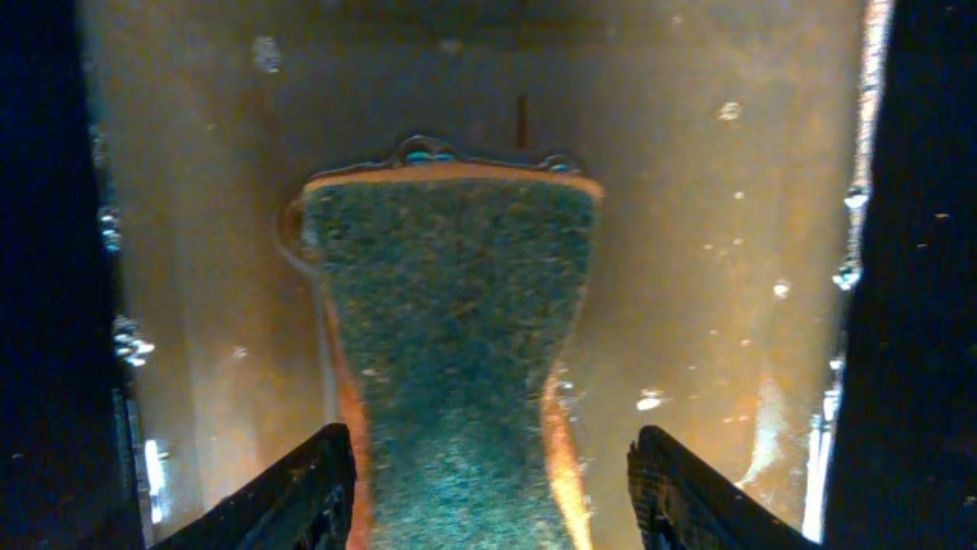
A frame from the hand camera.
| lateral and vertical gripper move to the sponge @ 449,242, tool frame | left: 0.007m, up: 0.038m |
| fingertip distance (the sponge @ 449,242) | 0.041m |
